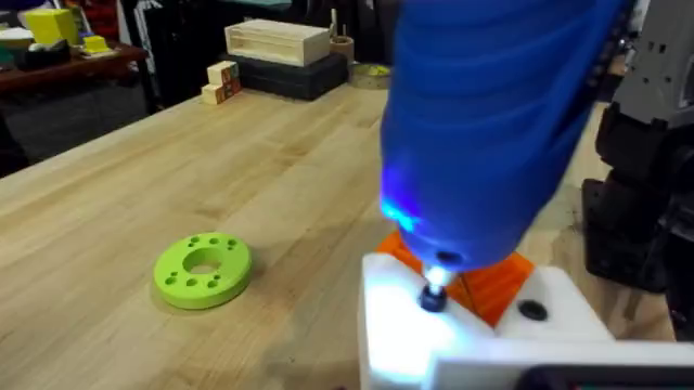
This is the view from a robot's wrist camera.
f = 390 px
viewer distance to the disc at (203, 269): 386 mm
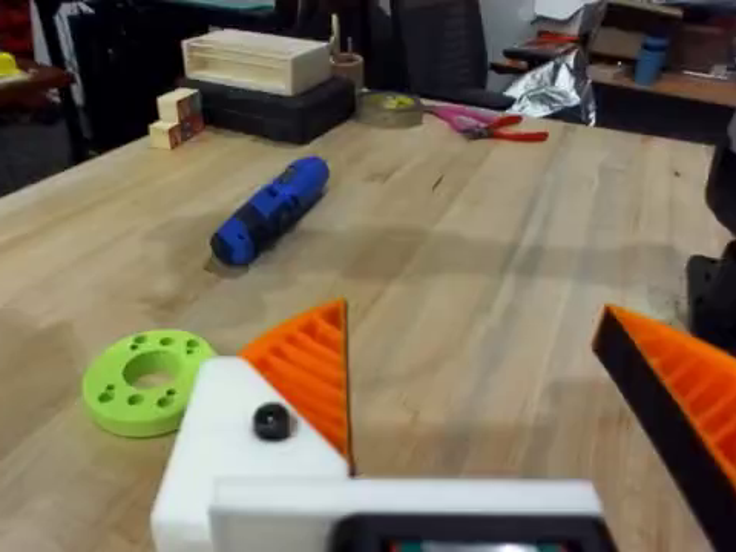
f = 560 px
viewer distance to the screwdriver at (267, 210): 539 mm
